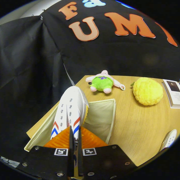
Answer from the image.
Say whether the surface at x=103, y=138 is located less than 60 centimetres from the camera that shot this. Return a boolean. true
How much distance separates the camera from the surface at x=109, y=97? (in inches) Roughly 18.6 inches.
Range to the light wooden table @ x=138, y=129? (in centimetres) Roughly 25.4 centimetres from the viewpoint.
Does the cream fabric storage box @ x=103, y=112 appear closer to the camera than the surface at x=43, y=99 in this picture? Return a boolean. true
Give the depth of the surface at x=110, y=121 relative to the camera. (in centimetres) It's roughly 27.0 centimetres from the lens.
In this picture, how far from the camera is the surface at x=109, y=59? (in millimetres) Close to 712 millimetres.
